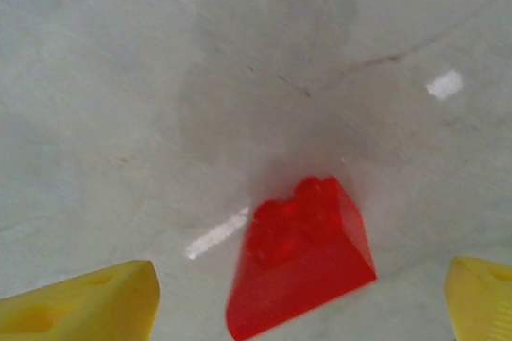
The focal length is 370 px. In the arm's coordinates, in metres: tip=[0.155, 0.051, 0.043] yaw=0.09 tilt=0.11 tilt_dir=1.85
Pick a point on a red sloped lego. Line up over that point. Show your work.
Red sloped lego: pixel (300, 255)
Where the gripper would land: (300, 260)
Offset right in the image ~ 0.000 m
Offset up in the image ~ 0.000 m
Image right, in the arm's axes = (cos(yaw), sin(yaw)) = (cos(0.09), sin(0.09)) = (0.996, 0.090)
Image up, in the arm's axes = (-sin(yaw), cos(yaw)) = (-0.090, 0.996)
Move = offset right * image right + offset up * image up = 0.000 * (0.996, 0.090) + 0.000 * (-0.090, 0.996) = (0.000, 0.000) m
New position = tip + move = (0.155, 0.051) + (0.000, 0.000) = (0.155, 0.051) m
Distance to move = sqrt(0.000**2 + 0.000**2) = 0.000 m
Already lined up (within 0.02 m)? 0.000 < 0.02, so yes
